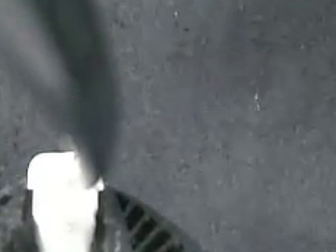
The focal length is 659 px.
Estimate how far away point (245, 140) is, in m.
0.203
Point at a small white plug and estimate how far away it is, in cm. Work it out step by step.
Pixel: (63, 210)
Opposite edges: (32, 216), (95, 216)
Apparent span = 95 - 32 = 63 px
Real span ≈ 1.2 cm
Depth = focal length × real span / apparent span = 659 × 1.2 / 63 = 12.6 cm
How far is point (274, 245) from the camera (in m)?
0.207
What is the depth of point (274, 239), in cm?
20.7
